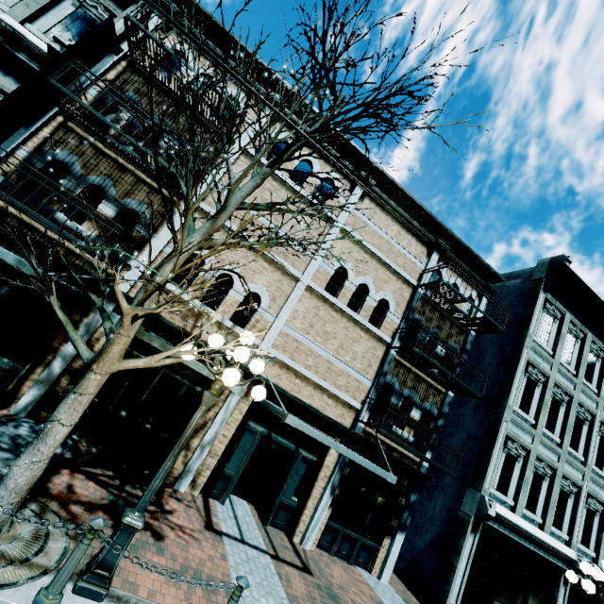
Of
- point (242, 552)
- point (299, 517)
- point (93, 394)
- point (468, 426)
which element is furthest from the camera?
point (468, 426)

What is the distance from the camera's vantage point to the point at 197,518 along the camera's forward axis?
6.81 meters

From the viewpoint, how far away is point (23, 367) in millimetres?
7051

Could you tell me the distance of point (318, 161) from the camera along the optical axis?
34.8 ft

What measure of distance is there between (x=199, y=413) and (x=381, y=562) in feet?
30.2

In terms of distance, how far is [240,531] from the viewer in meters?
7.27

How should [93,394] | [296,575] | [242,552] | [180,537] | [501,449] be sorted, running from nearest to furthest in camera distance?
[93,394]
[180,537]
[242,552]
[296,575]
[501,449]

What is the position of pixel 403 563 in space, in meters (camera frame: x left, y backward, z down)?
(-3.61, -10.73, 9.31)

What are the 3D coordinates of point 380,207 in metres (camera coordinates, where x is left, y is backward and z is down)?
(-2.97, -11.37, -3.57)

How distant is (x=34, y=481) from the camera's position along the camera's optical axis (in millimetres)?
3865

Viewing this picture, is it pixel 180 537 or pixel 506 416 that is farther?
pixel 506 416

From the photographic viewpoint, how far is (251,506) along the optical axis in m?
9.31

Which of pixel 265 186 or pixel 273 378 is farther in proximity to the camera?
pixel 265 186

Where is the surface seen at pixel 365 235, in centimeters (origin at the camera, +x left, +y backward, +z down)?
(-231, -1094, -241)

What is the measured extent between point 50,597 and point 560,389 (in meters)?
15.9

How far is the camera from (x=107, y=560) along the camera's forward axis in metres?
3.74

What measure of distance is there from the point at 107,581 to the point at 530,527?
1287cm

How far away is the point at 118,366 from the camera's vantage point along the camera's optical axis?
14.0 feet

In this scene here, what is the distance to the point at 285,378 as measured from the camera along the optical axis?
30.0ft

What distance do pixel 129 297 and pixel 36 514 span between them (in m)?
4.56

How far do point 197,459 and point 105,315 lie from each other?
5073 millimetres

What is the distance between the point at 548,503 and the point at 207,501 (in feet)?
39.7

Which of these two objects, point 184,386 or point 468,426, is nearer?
point 184,386
